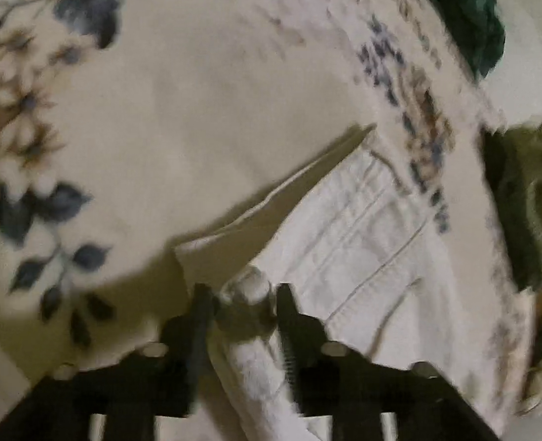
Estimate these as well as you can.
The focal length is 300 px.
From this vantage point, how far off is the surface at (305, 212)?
That's 18.3 centimeters.
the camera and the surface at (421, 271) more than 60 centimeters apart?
no
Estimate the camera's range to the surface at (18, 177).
Maybe 10.2 centimeters.
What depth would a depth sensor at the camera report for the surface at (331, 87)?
Looks like 21.9 centimeters.
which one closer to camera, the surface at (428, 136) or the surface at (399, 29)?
The surface at (428, 136) is closer to the camera.
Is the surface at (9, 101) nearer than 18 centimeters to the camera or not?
yes
